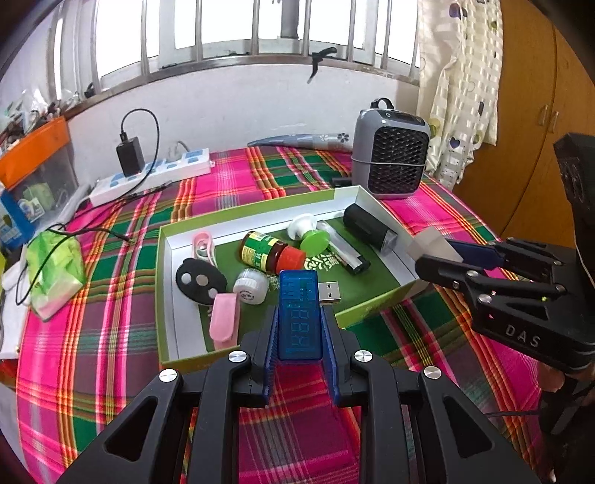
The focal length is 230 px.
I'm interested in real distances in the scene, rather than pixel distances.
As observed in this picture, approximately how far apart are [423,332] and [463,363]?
5.4cm

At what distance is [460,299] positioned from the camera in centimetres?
19.7

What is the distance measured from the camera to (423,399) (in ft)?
0.179

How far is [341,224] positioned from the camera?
0.891ft

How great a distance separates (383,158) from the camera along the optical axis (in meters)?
0.265

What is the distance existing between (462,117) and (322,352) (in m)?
0.975

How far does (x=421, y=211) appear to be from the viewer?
1.021ft

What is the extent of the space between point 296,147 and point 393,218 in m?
0.310

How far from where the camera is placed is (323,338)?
0.321ft

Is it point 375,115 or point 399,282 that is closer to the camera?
point 399,282

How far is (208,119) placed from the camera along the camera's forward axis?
0.481m

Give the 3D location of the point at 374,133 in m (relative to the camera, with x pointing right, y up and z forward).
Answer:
(0.098, 0.146, 0.244)

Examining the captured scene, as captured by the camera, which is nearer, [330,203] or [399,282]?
[399,282]

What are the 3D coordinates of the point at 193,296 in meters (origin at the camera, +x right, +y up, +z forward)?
(-0.082, -0.036, 0.169)

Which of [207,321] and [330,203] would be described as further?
[330,203]

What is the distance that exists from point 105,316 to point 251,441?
7.26 inches

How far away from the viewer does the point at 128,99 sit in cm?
34.8

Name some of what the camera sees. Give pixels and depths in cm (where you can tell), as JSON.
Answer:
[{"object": "overexposed window", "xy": [231, 33]}, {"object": "blue USB meter", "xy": [299, 312], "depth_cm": 11.4}, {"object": "green box", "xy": [163, 298], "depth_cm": 16.6}]
